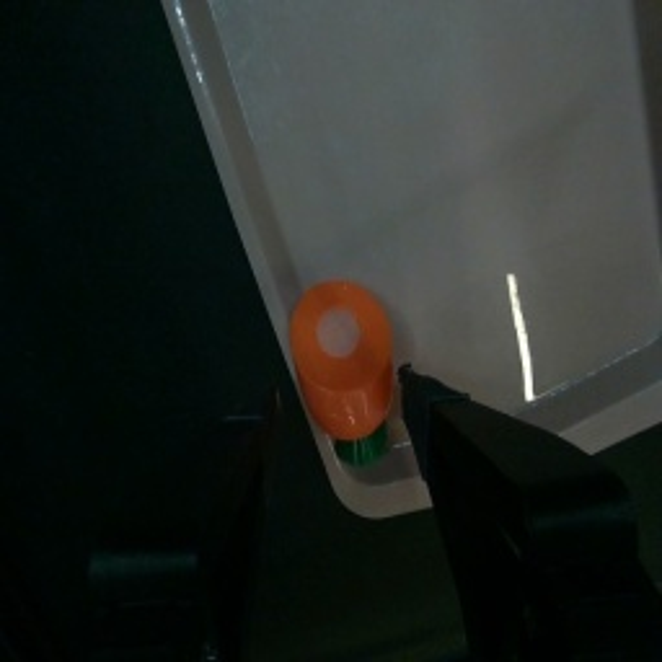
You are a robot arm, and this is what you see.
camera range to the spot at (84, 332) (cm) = 18
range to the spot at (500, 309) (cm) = 15
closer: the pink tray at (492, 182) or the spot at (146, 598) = spot at (146, 598)
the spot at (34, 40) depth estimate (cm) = 15
